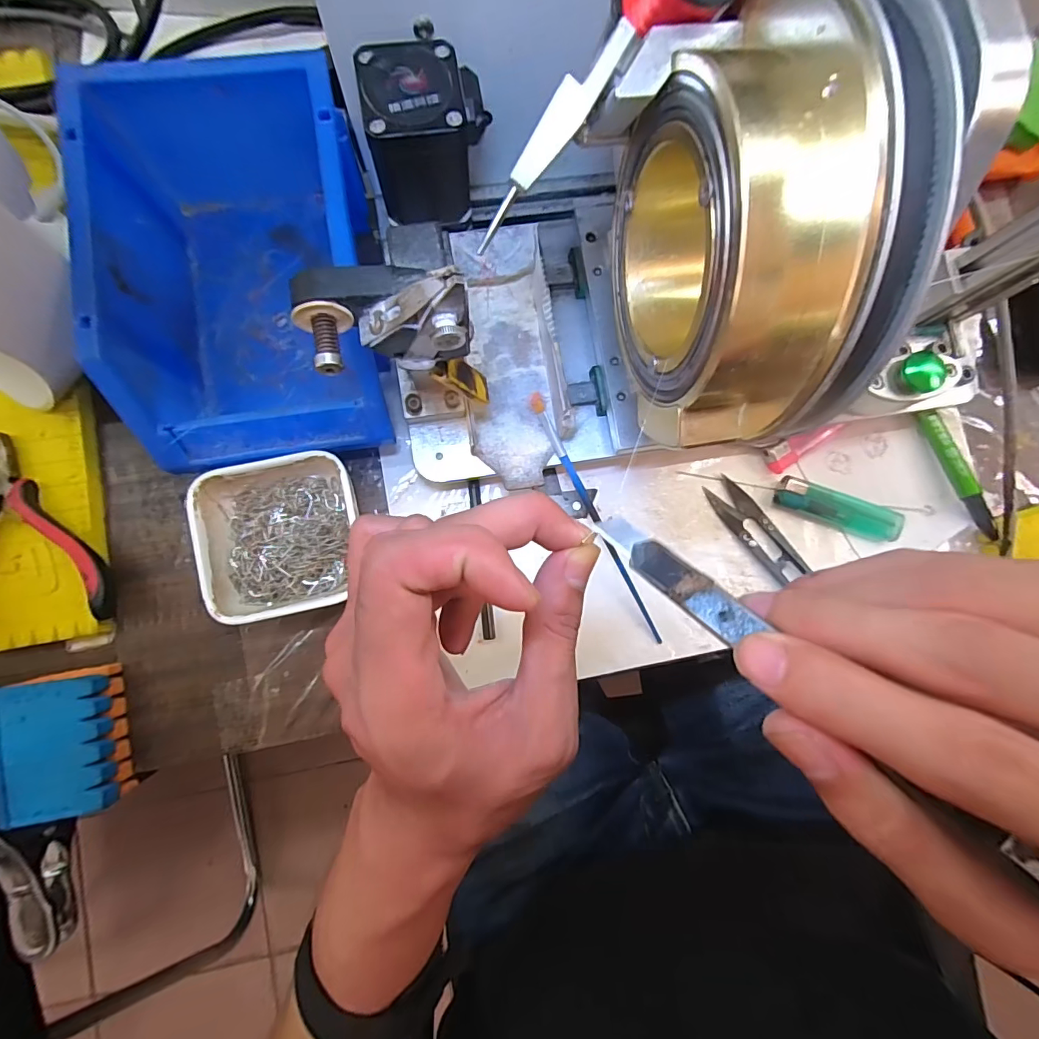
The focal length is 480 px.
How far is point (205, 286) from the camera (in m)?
0.213
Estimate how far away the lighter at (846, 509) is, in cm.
30.1
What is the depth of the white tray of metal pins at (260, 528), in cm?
26.6
